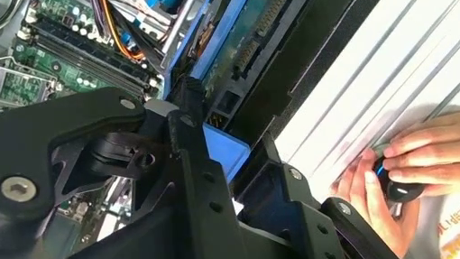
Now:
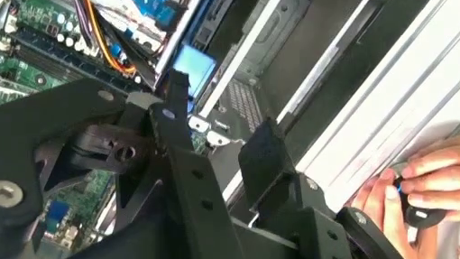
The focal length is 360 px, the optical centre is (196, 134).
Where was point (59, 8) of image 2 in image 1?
[74, 2]
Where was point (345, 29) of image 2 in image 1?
hidden
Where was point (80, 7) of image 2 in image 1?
[95, 0]
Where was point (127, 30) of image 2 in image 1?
[135, 20]
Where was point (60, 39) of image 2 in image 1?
[75, 29]
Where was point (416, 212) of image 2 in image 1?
[397, 188]
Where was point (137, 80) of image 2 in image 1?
[144, 66]
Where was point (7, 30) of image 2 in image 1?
[28, 20]
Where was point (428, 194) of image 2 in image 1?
[408, 170]
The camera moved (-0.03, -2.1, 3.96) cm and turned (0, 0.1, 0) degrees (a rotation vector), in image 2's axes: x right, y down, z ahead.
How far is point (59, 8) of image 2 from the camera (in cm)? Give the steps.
Same point in image 1: (74, 2)
Lens distortion: small
With the camera's turn undone = (74, 2) rotated by (0, -0.1, 0) degrees = (73, 2)
Parallax in x = 73 - 59 = 14 px
Pixels from centre = 73 - 196 = -123 px
Depth = (focal length * move right - pixels from centre * move ahead) / parallax = (360 * (-0.03) - (-123) * 3.96) / 14 = (-10.8 - (-487.08)) / 14 = 476.28 / 14 = 34.0 cm
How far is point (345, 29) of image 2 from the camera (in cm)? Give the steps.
Same point in image 1: hidden, so can't triangulate
Depth by eye: about 19.2 cm
